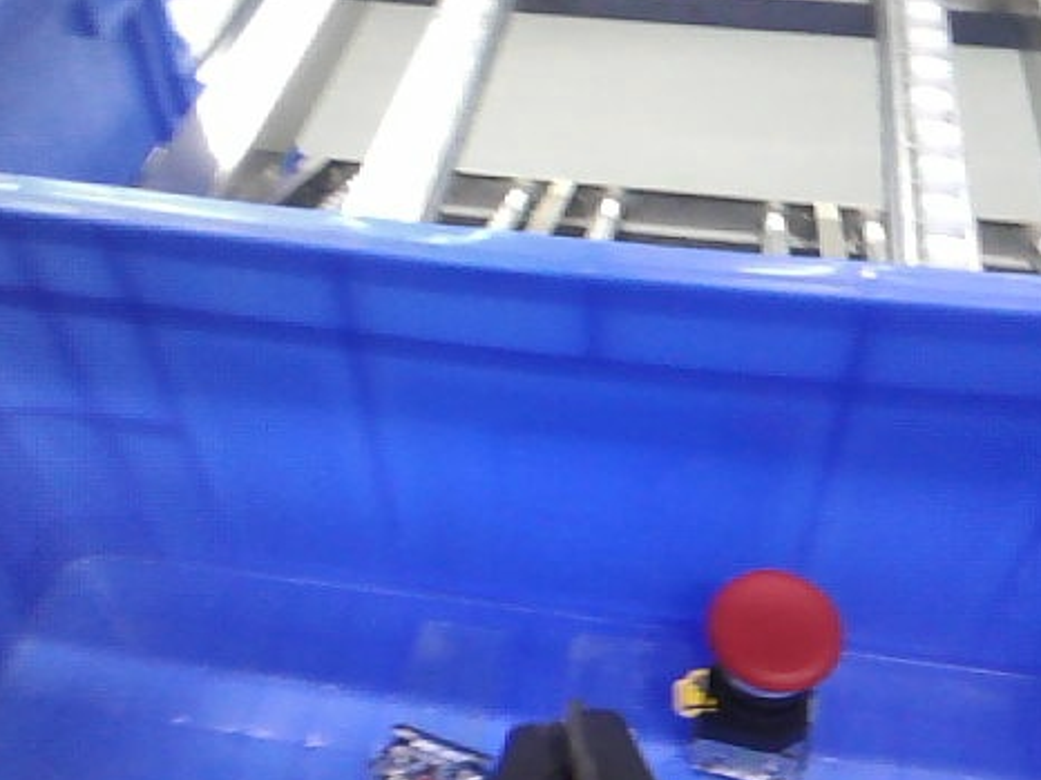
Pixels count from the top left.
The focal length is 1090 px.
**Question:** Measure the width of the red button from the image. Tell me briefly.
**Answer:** 3.5 centimetres or so.

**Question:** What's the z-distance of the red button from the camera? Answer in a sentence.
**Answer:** The depth is 29.6 centimetres.

